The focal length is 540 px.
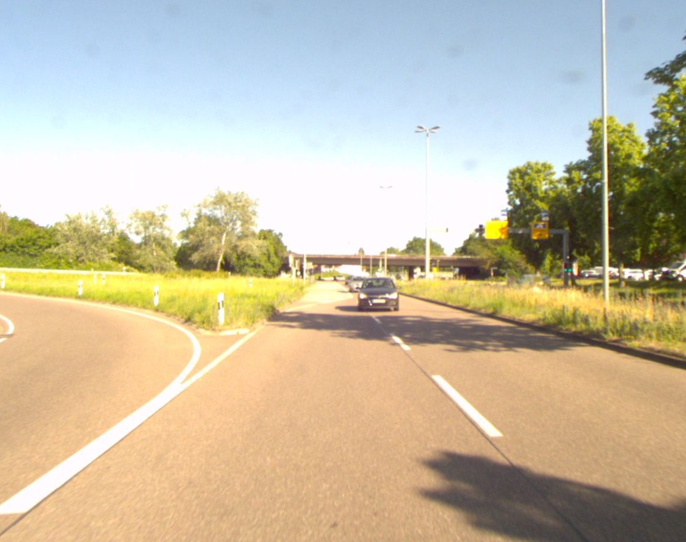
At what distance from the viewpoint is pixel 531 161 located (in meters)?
68.7

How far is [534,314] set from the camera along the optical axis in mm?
16319

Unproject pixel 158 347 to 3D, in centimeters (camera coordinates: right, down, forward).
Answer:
(-453, 189, 1342)

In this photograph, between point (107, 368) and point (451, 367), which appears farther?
point (107, 368)

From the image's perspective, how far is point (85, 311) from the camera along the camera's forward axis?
25803 mm

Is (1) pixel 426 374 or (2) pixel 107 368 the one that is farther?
(2) pixel 107 368

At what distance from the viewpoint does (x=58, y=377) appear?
9838 mm

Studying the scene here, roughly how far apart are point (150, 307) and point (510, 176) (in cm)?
5622

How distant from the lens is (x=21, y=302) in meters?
31.2

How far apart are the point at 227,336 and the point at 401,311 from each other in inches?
420

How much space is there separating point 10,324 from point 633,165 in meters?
45.8

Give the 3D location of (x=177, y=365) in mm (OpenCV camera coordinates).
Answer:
(-3194, 1841, 10583)

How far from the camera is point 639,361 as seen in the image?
9.27 meters

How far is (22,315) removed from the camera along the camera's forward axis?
2429 centimetres

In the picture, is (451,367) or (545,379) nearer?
(545,379)

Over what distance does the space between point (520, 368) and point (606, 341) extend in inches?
116

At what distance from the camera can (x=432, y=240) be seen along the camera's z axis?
50.9 meters

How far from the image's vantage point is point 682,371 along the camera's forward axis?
8.17 m

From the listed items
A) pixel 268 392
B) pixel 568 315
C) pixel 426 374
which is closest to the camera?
pixel 268 392

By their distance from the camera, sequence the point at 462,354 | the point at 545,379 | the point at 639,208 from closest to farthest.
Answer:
1. the point at 545,379
2. the point at 462,354
3. the point at 639,208

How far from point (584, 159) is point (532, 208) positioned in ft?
51.0

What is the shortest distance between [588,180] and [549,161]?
2064cm

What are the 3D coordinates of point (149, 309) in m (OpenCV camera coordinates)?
(-8.58, 1.74, 24.34)
